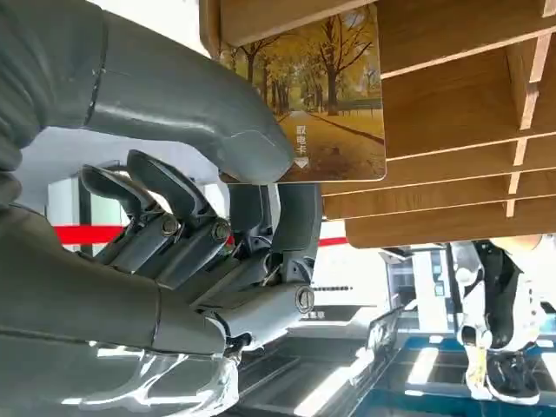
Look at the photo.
Let me know the depth of the point at <501, 161>. Tell me briefly.
Somewhere near 17.9 cm.
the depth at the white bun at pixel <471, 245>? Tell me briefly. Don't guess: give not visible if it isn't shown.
not visible
Which lies at the greater depth: the wooden card rack at pixel <519, 131> or the point at <449, 162>? Tell me briefly. Don't guess: give not visible if it isn't shown.
The point at <449, 162> is the more distant one.
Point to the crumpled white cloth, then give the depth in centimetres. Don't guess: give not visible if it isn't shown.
not visible
